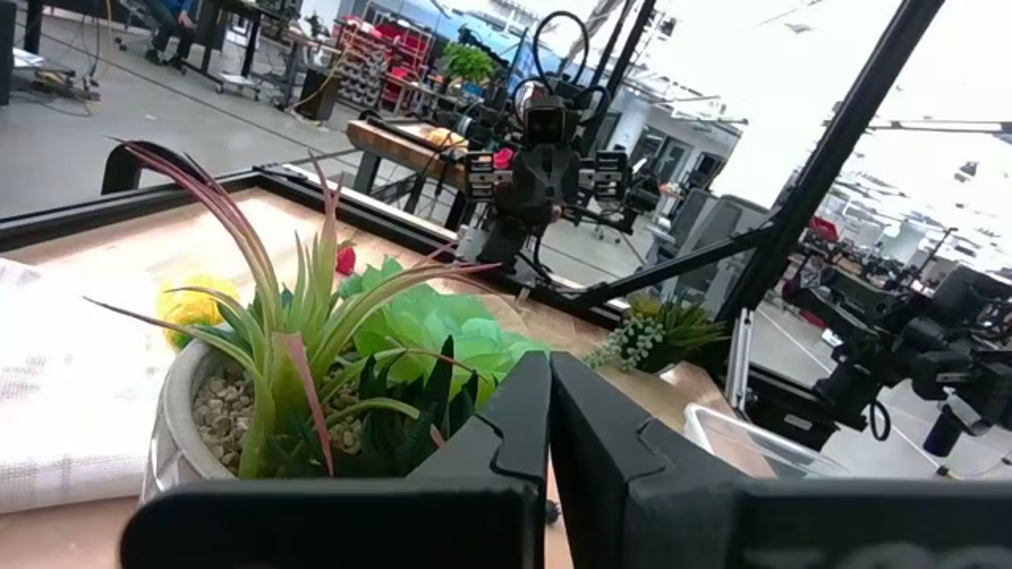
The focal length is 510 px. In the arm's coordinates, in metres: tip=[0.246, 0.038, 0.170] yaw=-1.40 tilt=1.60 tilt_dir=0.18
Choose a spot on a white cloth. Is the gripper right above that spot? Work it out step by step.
White cloth: at (65, 394)
Where the gripper would land: below the picture
Gap right in the picture ≈ -0.193 m
Gap up in the picture ≈ 0.137 m
Picture right, in the arm's axes = (cos(yaw), sin(yaw)) = (cos(-1.40), sin(-1.40)) = (0.170, -0.985)
Picture up, in the arm's axes = (-sin(yaw), cos(yaw)) = (0.985, 0.170)
Move = gap right × picture right + gap up × picture up = -0.193 × (0.170, -0.985) + 0.137 × (0.985, 0.170) = (0.102, 0.213) m
New position = tip + move = (0.246, 0.038) + (0.102, 0.213) = (0.348, 0.251) m
Distance to move = √(0.102² + 0.213²) = 0.236 m
Lined up (within 0.02 m)? 0.236 ≥ 0.02, so no
